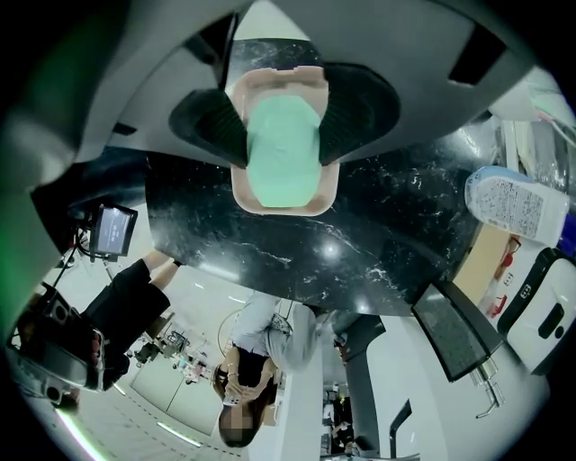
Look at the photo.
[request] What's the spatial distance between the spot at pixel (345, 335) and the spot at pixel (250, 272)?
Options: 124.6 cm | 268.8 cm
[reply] 124.6 cm
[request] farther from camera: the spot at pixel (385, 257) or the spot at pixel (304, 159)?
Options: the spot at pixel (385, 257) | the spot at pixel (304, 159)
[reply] the spot at pixel (385, 257)
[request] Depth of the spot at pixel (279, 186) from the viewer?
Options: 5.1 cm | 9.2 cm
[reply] 9.2 cm
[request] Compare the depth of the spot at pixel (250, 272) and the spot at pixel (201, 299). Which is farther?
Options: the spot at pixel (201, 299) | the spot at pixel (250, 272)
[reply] the spot at pixel (201, 299)
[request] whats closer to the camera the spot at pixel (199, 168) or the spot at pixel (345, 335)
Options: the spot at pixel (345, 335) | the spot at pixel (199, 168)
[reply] the spot at pixel (199, 168)
